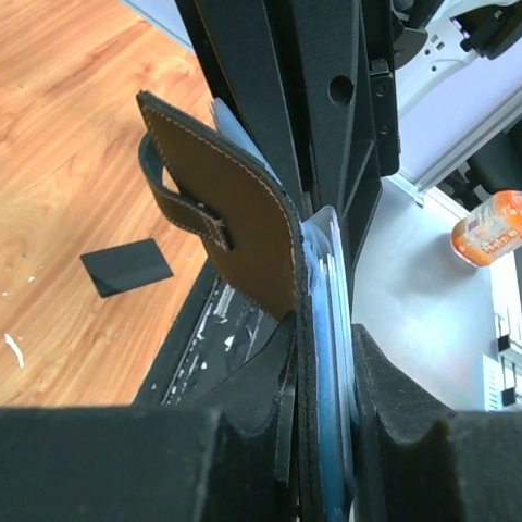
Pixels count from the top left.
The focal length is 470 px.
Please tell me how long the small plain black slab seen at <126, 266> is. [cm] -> Approx. 8.0 cm.
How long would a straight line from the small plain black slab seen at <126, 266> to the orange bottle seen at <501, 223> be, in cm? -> Approx. 63.6 cm.
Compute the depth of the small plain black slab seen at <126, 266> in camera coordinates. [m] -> Approx. 0.505 m.
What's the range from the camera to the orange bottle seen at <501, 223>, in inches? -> Approx. 33.4 in.
